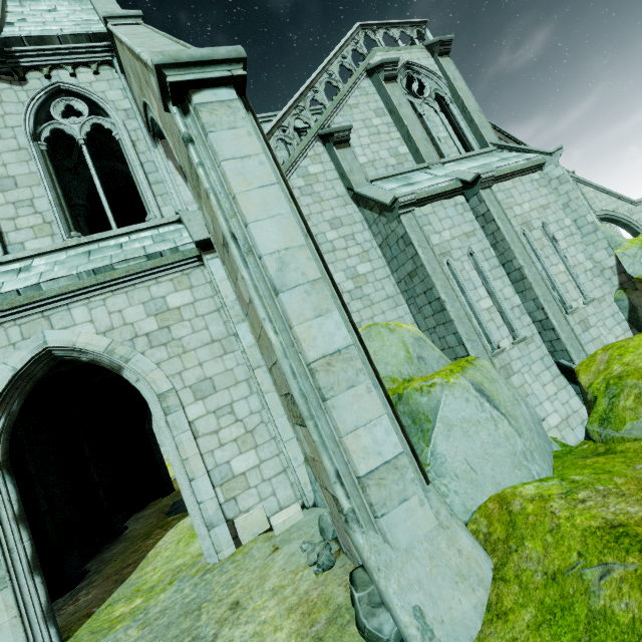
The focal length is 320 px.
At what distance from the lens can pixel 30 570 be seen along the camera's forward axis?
5281 mm

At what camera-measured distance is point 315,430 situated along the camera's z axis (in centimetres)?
294

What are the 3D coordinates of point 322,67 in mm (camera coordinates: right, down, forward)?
(53, -8914, 11297)

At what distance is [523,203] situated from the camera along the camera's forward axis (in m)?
11.0

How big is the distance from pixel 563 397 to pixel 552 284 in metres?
3.72

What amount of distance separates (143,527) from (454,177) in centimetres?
1568

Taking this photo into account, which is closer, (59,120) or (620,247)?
(59,120)

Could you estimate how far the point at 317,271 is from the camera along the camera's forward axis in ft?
10.4

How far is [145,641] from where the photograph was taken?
4383 mm

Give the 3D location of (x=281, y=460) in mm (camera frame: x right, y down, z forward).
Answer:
(-813, 2871, 6586)

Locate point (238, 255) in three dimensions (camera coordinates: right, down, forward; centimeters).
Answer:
(-82, -65, 318)

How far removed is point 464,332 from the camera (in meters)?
8.34

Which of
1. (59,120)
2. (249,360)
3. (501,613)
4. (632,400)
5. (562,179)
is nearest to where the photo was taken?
(501,613)

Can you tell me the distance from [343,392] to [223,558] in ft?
16.6

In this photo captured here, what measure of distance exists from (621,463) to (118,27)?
38.2 ft

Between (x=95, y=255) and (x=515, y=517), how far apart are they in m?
8.22

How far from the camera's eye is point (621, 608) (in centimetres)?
187

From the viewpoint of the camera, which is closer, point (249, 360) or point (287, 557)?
point (287, 557)

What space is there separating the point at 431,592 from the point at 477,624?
13.4 inches

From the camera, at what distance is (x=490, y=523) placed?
9.45 ft

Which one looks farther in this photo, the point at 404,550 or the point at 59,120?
the point at 59,120

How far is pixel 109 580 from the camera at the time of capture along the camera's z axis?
733 cm

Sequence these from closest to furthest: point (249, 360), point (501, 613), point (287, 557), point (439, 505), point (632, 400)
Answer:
1. point (501, 613)
2. point (439, 505)
3. point (632, 400)
4. point (287, 557)
5. point (249, 360)
